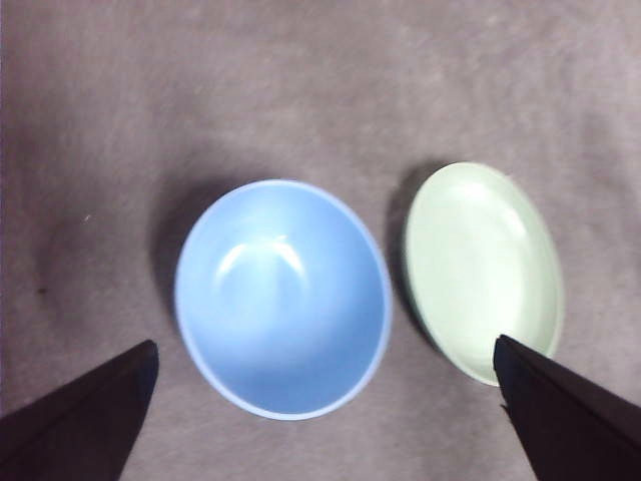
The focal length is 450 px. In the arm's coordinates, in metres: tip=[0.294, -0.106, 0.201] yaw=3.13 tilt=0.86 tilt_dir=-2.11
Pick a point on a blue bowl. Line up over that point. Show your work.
Blue bowl: pixel (283, 298)
Spot straight below the gripper: (176, 386)
Error right in the image ≈ 0.063 m
Error up in the image ≈ 0.058 m
Image right, in the arm's axes = (cos(yaw), sin(yaw)) = (cos(3.13), sin(3.13)) = (-1.000, 0.012)
Image up, in the arm's axes = (-sin(yaw), cos(yaw)) = (-0.012, -1.000)
Move = error right × image right + error up × image up = 0.063 × (-1.000, 0.012) + 0.058 × (-0.012, -1.000) = (-0.064, -0.057) m
Target = tip + move = (0.294, -0.106) + (-0.064, -0.057) = (0.230, -0.163) m
Length of the move = √((-0.064)² + (-0.057)²) = 0.086 m
Lined up before the move (within 0.02 m)? 0.086 ≥ 0.02, so no
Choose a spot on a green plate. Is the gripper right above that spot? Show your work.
Green plate: pixel (483, 271)
Spot straight below the gripper: (176, 386)
Error right in the image ≈ 0.271 m
Error up in the image ≈ 0.108 m
Image right, in the arm's axes = (cos(yaw), sin(yaw)) = (cos(3.13), sin(3.13)) = (-1.000, 0.012)
Image up, in the arm's axes = (-sin(yaw), cos(yaw)) = (-0.012, -1.000)
Move = error right × image right + error up × image up = 0.271 × (-1.000, 0.012) + 0.108 × (-0.012, -1.000) = (-0.272, -0.105) m
Target = tip + move = (0.294, -0.106) + (-0.272, -0.105) = (0.022, -0.211) m
Length of the move = √((-0.272)² + (-0.105)²) = 0.292 m
Lined up (within 0.02 m)? 0.292 ≥ 0.02, so no
